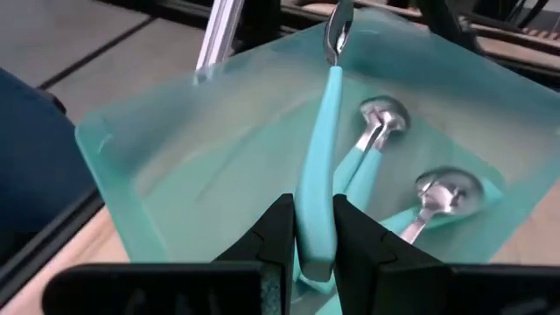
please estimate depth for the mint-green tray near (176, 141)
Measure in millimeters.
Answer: about 230 millimeters
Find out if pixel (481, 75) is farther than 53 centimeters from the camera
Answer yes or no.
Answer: no
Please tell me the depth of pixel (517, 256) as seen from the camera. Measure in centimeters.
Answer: about 18.3 centimeters
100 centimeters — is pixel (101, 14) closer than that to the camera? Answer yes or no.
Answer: no
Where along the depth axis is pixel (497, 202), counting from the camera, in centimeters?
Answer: about 20.4 centimeters
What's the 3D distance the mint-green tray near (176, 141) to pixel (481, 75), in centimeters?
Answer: about 24.8 centimeters
